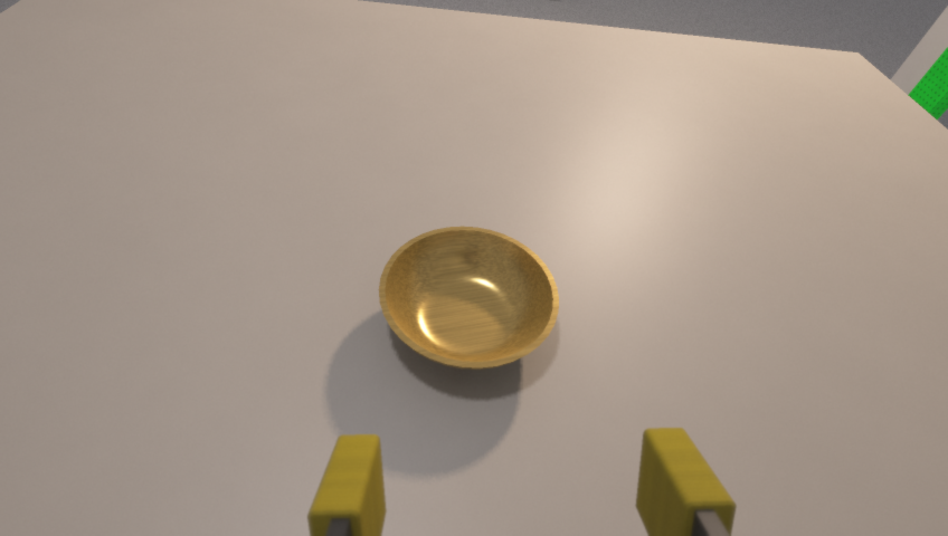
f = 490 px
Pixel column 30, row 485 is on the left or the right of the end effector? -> left
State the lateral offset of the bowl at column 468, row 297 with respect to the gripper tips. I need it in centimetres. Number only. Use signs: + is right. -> -1.0
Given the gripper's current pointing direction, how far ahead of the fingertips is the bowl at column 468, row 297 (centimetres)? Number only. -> 14.5
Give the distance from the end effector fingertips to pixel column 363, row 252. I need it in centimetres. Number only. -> 18.6
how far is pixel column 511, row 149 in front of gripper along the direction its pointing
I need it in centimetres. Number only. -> 27.5
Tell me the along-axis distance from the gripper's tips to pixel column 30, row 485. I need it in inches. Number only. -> 2.1
